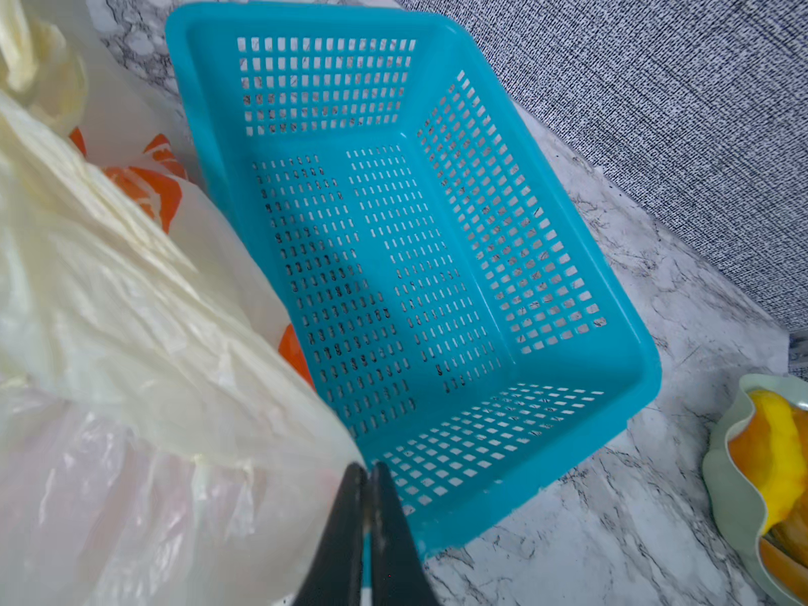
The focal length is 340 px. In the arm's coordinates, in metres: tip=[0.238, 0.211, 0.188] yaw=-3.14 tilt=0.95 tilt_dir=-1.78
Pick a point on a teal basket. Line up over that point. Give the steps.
Teal basket: at (482, 356)
Spot straight below the gripper: (303, 481)
Offset right in the image: about 0.159 m
Offset up in the image: about 0.102 m
Image right, in the arm's axes = (cos(yaw), sin(yaw)) = (cos(-3.14), sin(-3.14)) = (-1.000, -0.002)
Image up, in the arm's axes = (-sin(yaw), cos(yaw)) = (0.002, -1.000)
Move = offset right * image right + offset up * image up = 0.159 * (-1.000, -0.002) + 0.102 * (0.002, -1.000) = (-0.159, -0.102) m
Goal = tip + move = (0.238, 0.211) + (-0.159, -0.102) = (0.079, 0.109) m
Distance to move = sqrt((-0.159)^2 + (-0.102)^2) = 0.189 m
Lined up already (within 0.02 m)? 0.189 >= 0.02, so no
